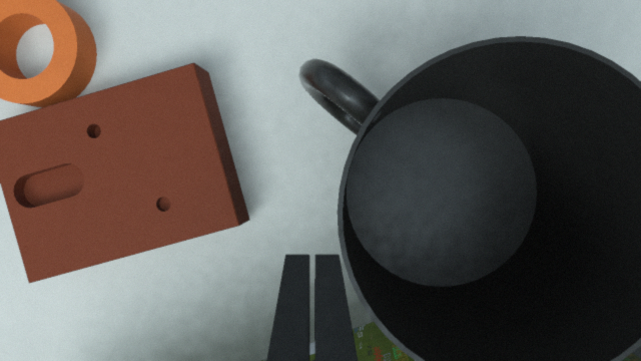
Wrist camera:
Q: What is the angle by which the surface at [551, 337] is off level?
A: 90°
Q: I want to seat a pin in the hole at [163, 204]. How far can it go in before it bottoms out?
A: 0.004 meters
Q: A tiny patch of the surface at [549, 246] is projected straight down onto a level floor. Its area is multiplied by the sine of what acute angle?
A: 0°
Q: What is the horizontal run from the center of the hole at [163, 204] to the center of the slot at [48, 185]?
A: 0.056 meters
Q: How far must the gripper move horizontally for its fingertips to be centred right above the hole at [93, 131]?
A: 0.121 meters
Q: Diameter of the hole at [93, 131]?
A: 0.007 meters
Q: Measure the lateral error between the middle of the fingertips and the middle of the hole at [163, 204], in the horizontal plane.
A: 0.080 meters
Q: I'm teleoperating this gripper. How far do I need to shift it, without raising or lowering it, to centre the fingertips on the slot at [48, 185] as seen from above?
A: 0.136 meters
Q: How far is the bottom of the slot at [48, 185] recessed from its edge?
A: 0.008 meters
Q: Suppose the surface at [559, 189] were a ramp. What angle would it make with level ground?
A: 90°
